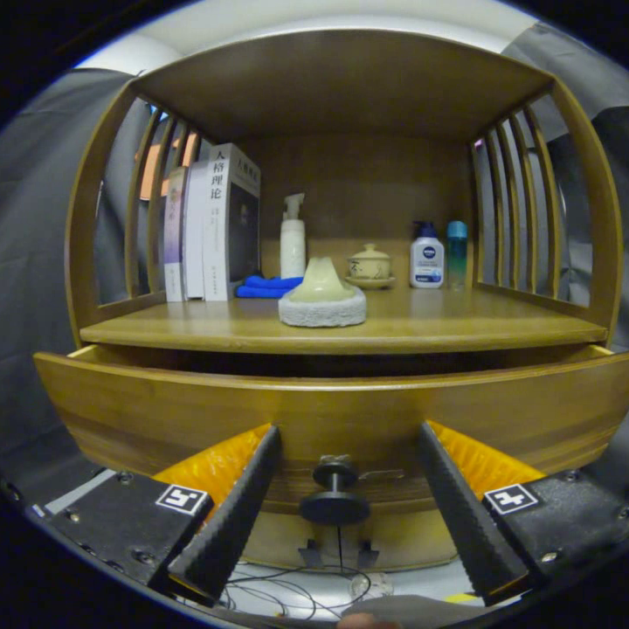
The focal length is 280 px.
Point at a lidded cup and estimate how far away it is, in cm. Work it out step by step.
Location: (370, 265)
Opposite edges: (348, 266), (391, 266)
Size in the image = 391 - 348 = 43 px
Physical size ≈ 7.1 cm
Distance = focal length * physical size / size in the image = 280 * 7.1 / 43 = 46.2 cm
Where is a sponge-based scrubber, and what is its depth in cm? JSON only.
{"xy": [322, 297], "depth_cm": 21.6}
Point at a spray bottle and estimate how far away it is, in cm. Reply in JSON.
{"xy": [293, 238], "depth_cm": 46.2}
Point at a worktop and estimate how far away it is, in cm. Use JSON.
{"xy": [345, 330], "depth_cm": 20.7}
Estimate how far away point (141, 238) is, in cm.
29.8
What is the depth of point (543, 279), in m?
0.319
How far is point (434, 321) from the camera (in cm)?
23.3
